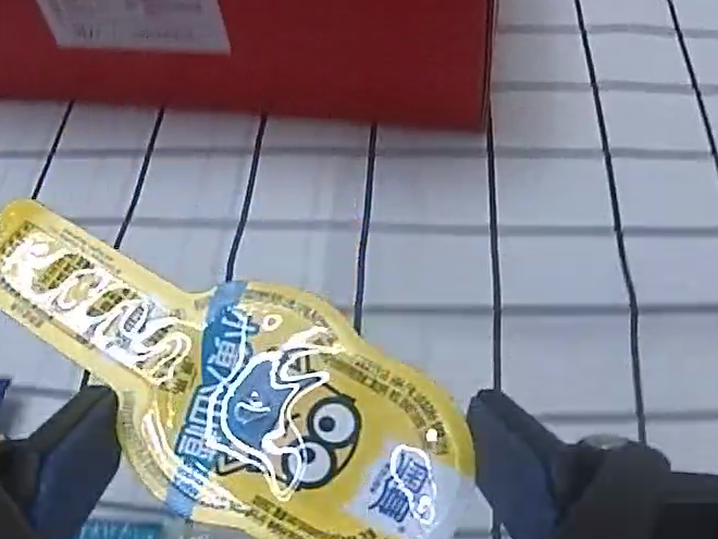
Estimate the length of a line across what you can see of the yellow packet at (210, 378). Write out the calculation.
Physical size ≈ 4.4 cm
Edge pixels: (161, 498), (251, 282)
Size in the image = √((251 - 161)² + (498 - 282)²) = 234 px
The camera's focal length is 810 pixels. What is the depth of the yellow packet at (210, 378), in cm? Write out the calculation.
Distance = focal length × physical size / size in the image = 810 × 4.4 / 234 = 15.2 cm
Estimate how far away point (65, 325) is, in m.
0.150
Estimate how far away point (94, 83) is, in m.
0.351
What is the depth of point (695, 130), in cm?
30.6
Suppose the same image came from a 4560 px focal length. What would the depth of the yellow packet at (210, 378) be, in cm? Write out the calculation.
Distance = focal length × physical size / size in the image = 4560 × 4.4 / 234 = 85.7 cm
